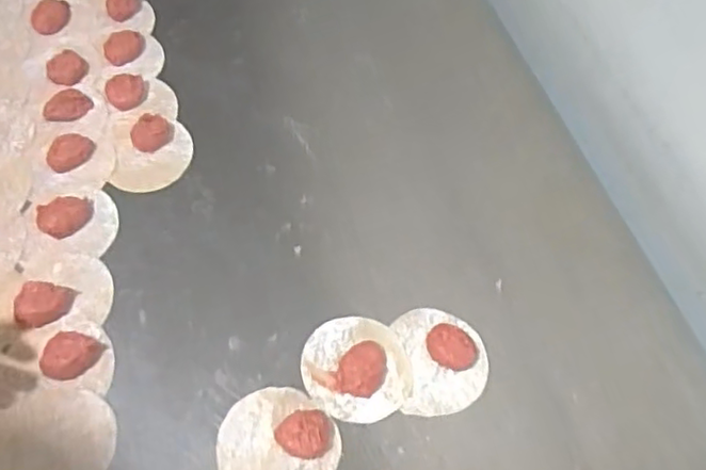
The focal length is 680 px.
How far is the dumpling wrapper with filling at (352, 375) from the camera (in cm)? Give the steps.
Endpoints: (300, 371), (409, 371)
Actual size ~ 8.4 cm
Size in the image = 409 - 300 = 109 px
Distance from the camera = focal length * actual size / size in the image = 680 * 8.4 / 109 = 52.4 cm
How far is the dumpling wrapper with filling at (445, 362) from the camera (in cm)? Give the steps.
Endpoints: (436, 309), (436, 417)
Actual size ~ 8.5 cm
Size in the image = 417 - 309 = 108 px
Distance from the camera = focal length * actual size / size in the image = 680 * 8.5 / 108 = 53.5 cm
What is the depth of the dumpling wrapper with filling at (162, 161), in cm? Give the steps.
Endpoints: (116, 154), (194, 154)
Actual size ~ 7.3 cm
Size in the image = 194 - 116 = 78 px
Distance from the camera = focal length * actual size / size in the image = 680 * 7.3 / 78 = 63.6 cm
